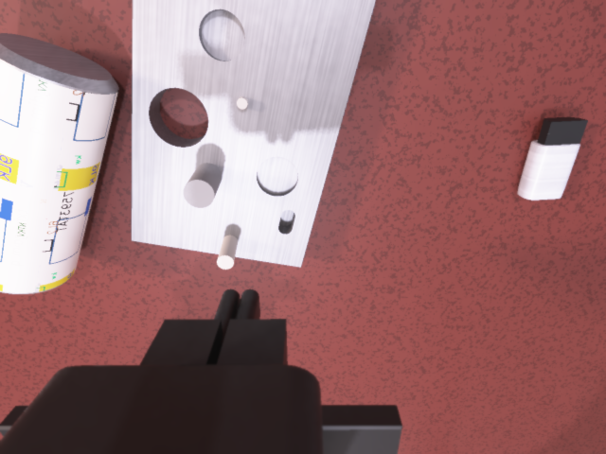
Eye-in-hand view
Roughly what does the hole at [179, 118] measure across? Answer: 3.2 cm.
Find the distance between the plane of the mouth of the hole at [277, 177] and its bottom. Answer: 0.4 cm.
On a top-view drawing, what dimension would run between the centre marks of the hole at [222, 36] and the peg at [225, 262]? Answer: 11.8 cm.
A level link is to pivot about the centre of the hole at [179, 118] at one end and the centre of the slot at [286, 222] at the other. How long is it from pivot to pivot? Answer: 8.7 cm.
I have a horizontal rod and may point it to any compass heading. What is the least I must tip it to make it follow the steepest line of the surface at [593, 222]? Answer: 0°.
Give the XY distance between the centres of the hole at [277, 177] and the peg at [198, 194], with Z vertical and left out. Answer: 4.1 cm.
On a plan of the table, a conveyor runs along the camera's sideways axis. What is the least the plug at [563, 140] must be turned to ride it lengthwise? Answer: 88°.
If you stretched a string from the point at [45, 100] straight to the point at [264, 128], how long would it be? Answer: 10.0 cm.
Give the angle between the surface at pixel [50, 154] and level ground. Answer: 33°.
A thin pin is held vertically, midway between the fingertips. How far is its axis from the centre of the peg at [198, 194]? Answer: 3.1 cm.
